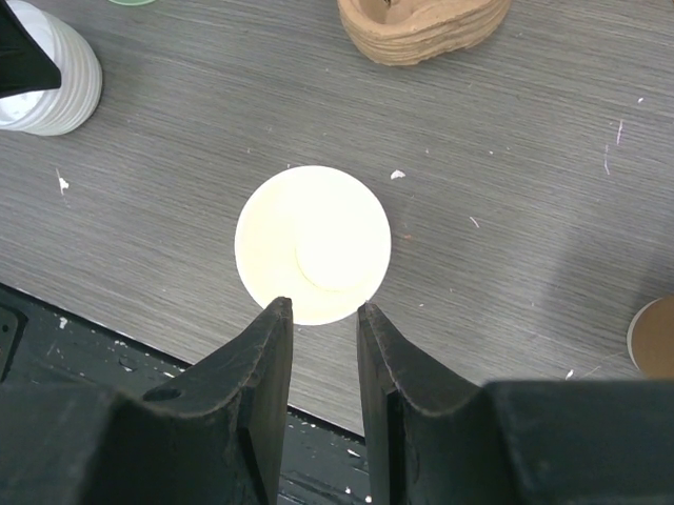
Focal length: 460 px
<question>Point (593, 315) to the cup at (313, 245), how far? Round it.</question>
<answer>20 centimeters.</answer>
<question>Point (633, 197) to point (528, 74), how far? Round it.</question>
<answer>11 centimeters.</answer>
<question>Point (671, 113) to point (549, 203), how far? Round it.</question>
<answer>10 centimeters.</answer>
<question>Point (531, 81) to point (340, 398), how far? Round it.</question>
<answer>27 centimeters.</answer>
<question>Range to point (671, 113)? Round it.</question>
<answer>31 centimeters.</answer>
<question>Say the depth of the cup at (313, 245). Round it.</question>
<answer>34 centimeters.</answer>
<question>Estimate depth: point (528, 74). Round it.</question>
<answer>32 centimeters.</answer>
